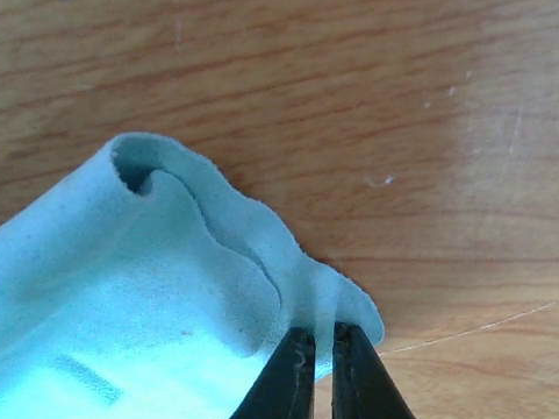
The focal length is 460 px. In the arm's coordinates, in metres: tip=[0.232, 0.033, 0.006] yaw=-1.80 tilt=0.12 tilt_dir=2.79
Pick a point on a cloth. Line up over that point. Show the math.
Cloth: at (117, 317)
Spot straight below the gripper: (325, 345)
Error right in the image ≈ -0.041 m
Error up in the image ≈ 0.010 m
Image right, in the arm's axes = (cos(yaw), sin(yaw)) = (cos(-1.80), sin(-1.80)) = (-0.227, -0.974)
Image up, in the arm's axes = (-sin(yaw), cos(yaw)) = (0.974, -0.227)
Move = error right * image right + error up * image up = -0.041 * (-0.227, -0.974) + 0.010 * (0.974, -0.227) = (0.019, 0.038) m
New position = tip + move = (0.232, 0.033) + (0.019, 0.038) = (0.251, 0.071) m
Length of the move = sqrt(0.019^2 + 0.038^2) = 0.042 m
Lined up before the move (within 0.02 m)? 0.042 >= 0.02, so no
